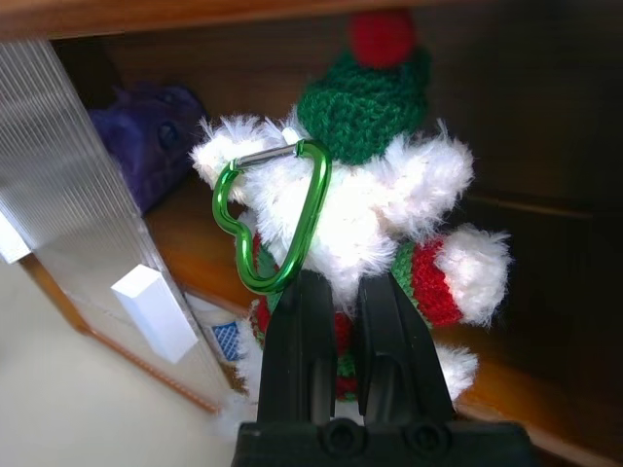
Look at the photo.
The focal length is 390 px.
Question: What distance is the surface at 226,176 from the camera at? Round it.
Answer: About 11 centimeters.

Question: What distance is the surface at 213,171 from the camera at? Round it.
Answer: About 11 centimeters.

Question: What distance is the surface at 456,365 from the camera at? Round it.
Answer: About 12 centimeters.

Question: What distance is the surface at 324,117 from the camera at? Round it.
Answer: About 9 centimeters.

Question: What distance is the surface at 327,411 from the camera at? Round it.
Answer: About 7 centimeters.

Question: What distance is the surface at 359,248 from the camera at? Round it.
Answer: About 9 centimeters.

